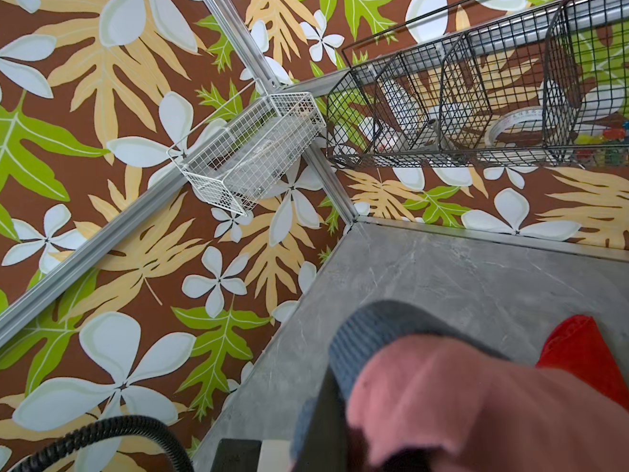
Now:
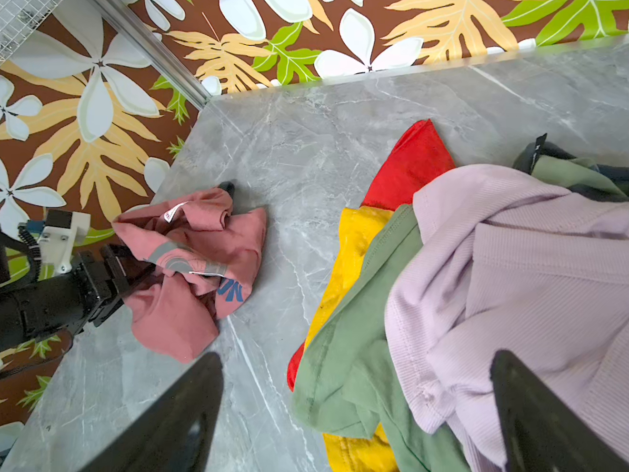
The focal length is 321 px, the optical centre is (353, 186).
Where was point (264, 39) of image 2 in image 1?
[420, 190]
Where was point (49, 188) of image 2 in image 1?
[240, 279]
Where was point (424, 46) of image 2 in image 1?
[581, 230]
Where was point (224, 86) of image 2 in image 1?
[371, 211]
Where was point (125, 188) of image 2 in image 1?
[284, 285]
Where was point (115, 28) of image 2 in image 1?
[307, 162]
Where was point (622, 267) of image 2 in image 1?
out of view
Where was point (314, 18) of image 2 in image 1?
[472, 186]
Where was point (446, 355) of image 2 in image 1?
out of view
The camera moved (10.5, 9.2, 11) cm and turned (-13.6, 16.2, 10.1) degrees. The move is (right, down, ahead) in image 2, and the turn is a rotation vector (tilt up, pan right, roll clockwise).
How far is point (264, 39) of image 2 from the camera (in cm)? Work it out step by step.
In image 1: (420, 190)
Lens distortion: small, but non-square pixels can throw off triangulation
Depth by eye ≈ 63.4 cm
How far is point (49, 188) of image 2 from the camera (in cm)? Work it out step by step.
In image 1: (240, 279)
Lens distortion: small
Corrected for the turn = (240, 279) rotated by (13.6, -16.2, -10.1) degrees = (147, 236)
Disparity in x = 147 - 49 = 98 px
Pixels from centre = 147 - 353 = -206 px
Depth = (focal length · move right - pixels from centre · move ahead) / disparity = (321 · 10.5 - (-206) · 11) / 98 = (3370.5 - (-2266)) / 98 = 5636.5 / 98 = 57.5 cm
